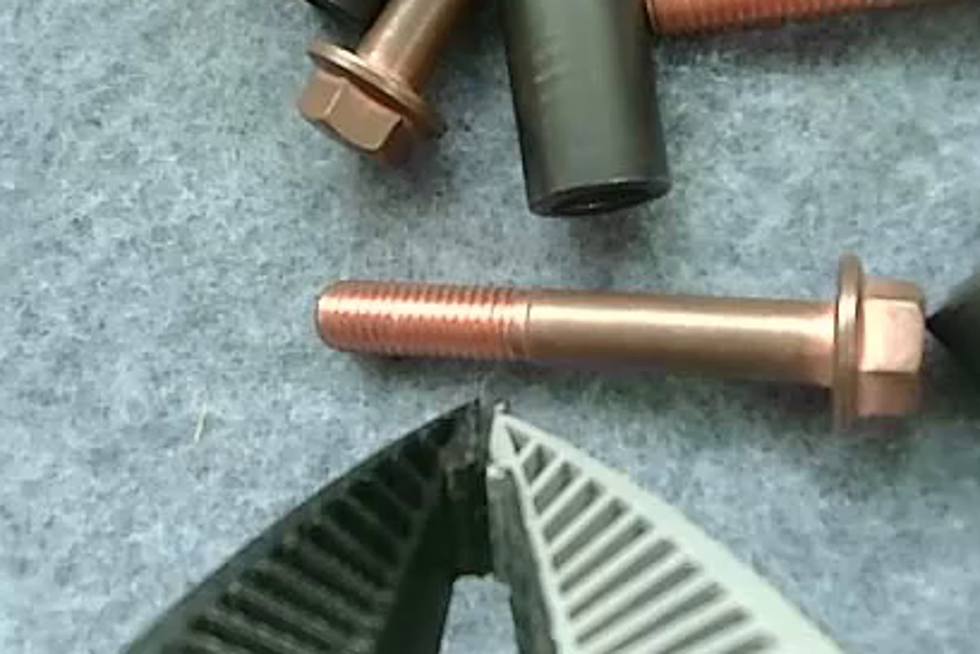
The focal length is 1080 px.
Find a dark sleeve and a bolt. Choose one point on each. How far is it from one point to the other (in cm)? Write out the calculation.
Dark sleeve: at (585, 61), depth ≈ 13.0 cm
Bolt: at (609, 329), depth ≈ 13.2 cm
Gap in the image plane ≈ 3.2 cm
Depth gap = 13.2 - 13.0 = 0.2 cm
Total distance = √(gap in the image plane² + depth gap²) = √(3.2² + 0.2²) = 3.2 cm
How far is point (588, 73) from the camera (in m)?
0.130
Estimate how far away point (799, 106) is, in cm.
13.8
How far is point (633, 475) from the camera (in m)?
0.139
